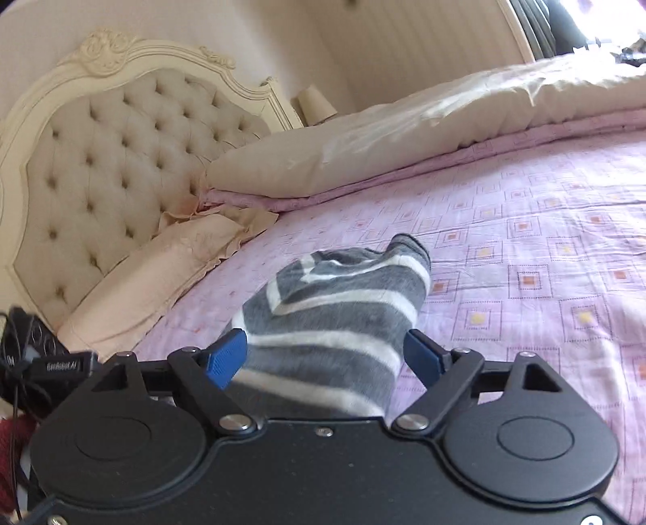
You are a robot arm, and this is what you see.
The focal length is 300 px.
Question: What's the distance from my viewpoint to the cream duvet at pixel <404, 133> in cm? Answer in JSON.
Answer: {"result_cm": 53.7}

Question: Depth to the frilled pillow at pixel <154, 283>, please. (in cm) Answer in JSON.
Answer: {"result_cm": 58.4}

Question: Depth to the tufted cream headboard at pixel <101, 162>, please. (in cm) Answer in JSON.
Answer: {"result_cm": 76.0}

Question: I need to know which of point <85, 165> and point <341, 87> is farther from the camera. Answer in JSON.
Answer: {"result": "point <341, 87>"}

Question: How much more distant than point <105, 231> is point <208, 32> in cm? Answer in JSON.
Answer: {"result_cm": 39.0}

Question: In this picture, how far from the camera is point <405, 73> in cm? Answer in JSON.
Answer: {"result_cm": 178.3}

